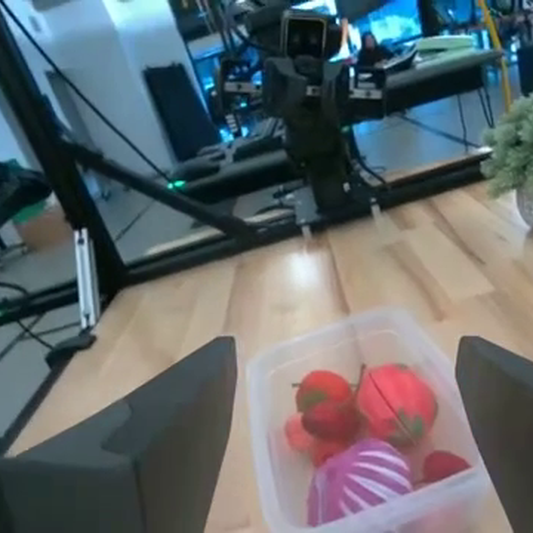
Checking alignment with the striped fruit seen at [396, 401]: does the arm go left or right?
right

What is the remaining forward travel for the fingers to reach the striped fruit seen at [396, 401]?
about 138 millimeters

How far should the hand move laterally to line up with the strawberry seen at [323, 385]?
left: 1 millimeter

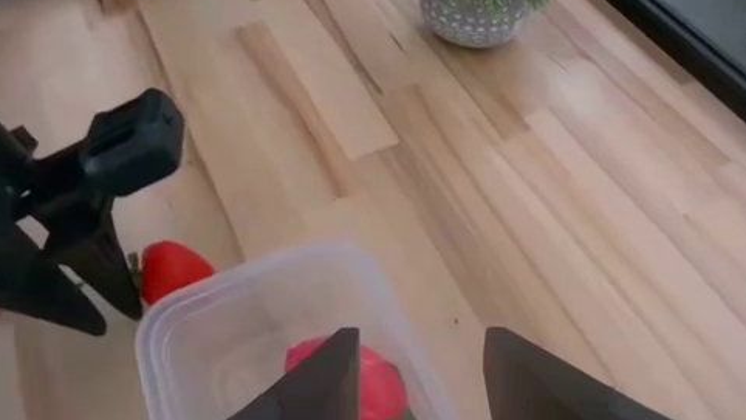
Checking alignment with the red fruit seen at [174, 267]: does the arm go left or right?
left

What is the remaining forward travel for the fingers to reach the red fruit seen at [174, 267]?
about 171 millimeters

